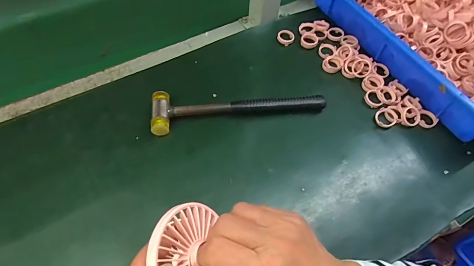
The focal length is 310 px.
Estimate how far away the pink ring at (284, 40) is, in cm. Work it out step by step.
Endpoints: (276, 37), (294, 37)
Real size ≈ 3.1 cm
Size in the image = 294 - 276 = 18 px
Distance from the camera = focal length × real size / size in the image = 310 × 3.1 / 18 = 53.4 cm
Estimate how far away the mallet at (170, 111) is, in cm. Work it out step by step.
Endpoints: (151, 100), (325, 106)
Real size ≈ 24.9 cm
Size in the image = √((325 - 151)² + (106 - 100)²) = 174 px
Distance from the camera = focal length × real size / size in the image = 310 × 24.9 / 174 = 44.4 cm
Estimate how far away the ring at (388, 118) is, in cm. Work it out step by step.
Endpoints: (374, 117), (398, 117)
Real size ≈ 3.4 cm
Size in the image = 398 - 374 = 24 px
Distance from the camera = focal length × real size / size in the image = 310 × 3.4 / 24 = 43.9 cm
